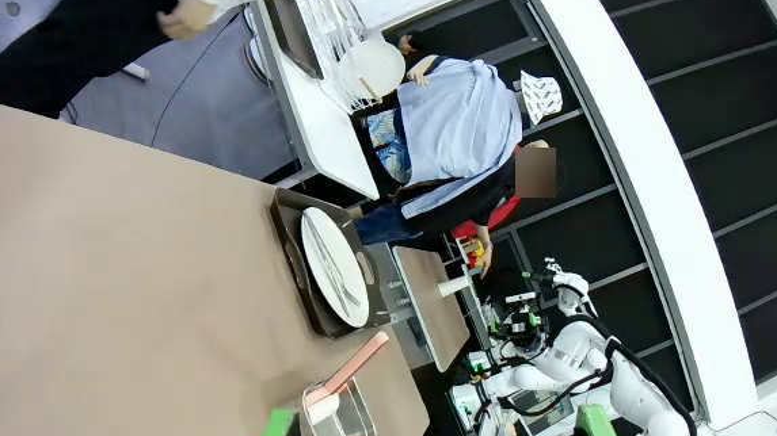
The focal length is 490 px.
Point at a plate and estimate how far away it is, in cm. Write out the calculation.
Location: (315, 218)
Edge pixels: (306, 210), (363, 324)
Size in pixels = sqrt((363 - 306)**2 + (324 - 210)**2) = 127 px
Physical size ~ 24.9 cm
Distance from the camera = focal length * physical size / size in pixels = 490 * 24.9 / 127 = 96.1 cm
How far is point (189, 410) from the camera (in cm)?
44.3
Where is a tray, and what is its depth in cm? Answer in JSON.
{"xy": [288, 206], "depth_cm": 87.8}
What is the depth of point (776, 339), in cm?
383.0
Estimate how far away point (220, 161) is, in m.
2.316
